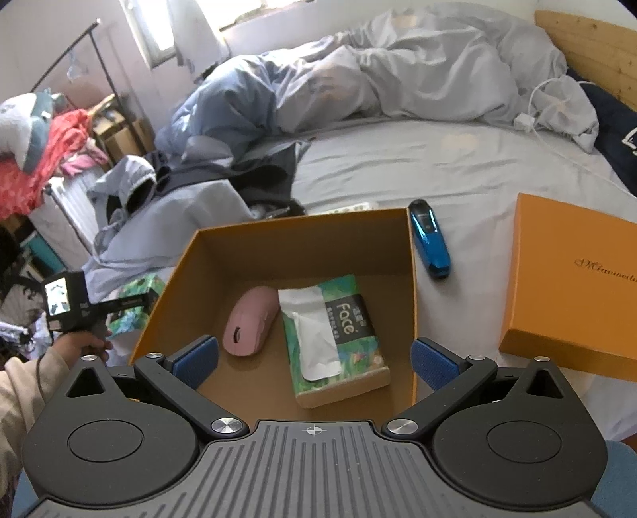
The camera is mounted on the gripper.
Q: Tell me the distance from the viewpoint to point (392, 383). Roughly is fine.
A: 30 cm
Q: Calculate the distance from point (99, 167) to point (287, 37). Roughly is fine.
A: 106 cm
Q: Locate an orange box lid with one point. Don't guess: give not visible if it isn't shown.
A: (569, 283)
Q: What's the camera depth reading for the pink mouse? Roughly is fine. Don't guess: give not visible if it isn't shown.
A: 38 cm
